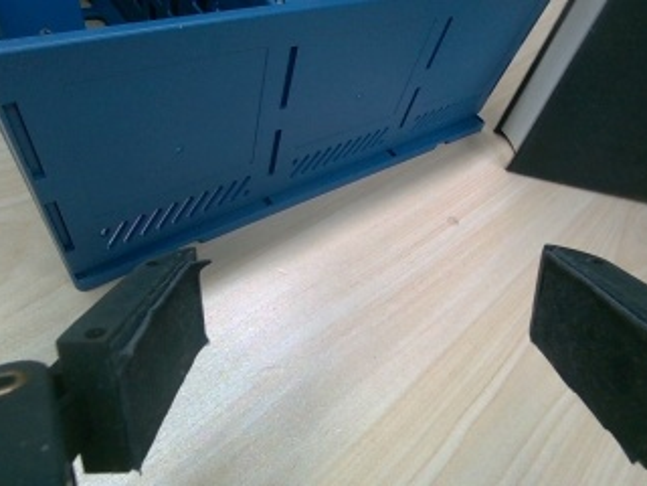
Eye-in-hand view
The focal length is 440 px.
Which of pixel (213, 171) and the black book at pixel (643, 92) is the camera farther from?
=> The black book at pixel (643, 92)
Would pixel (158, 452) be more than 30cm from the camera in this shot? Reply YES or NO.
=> NO
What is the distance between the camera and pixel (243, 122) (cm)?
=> About 15.6cm
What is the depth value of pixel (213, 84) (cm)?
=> About 13.5cm
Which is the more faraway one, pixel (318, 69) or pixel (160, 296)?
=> Pixel (318, 69)
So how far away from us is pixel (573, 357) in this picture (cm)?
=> About 8.2cm
